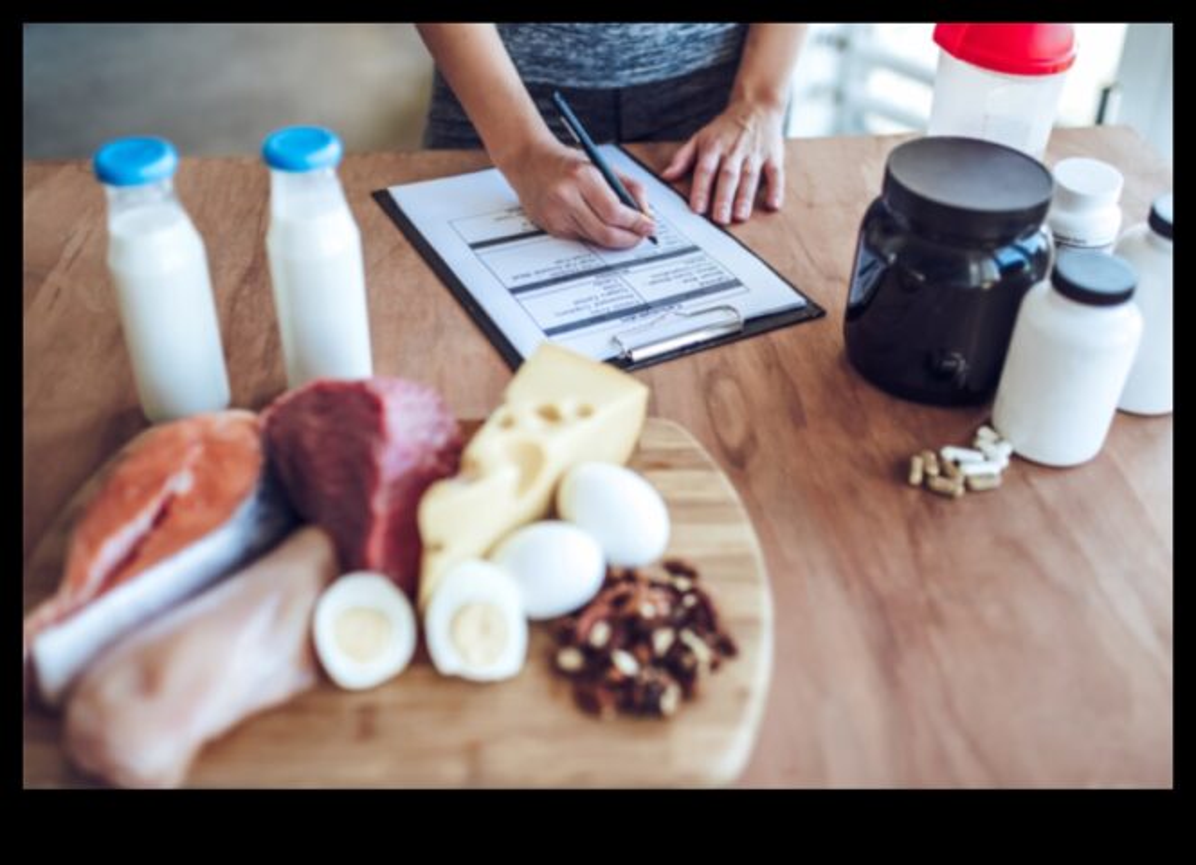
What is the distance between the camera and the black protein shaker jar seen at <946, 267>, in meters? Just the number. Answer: 1.16
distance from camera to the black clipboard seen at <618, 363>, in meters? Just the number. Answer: 1.26
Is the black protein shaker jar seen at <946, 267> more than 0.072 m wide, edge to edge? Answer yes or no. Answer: yes
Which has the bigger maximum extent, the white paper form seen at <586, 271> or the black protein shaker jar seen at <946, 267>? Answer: white paper form
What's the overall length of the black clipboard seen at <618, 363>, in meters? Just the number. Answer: 0.36
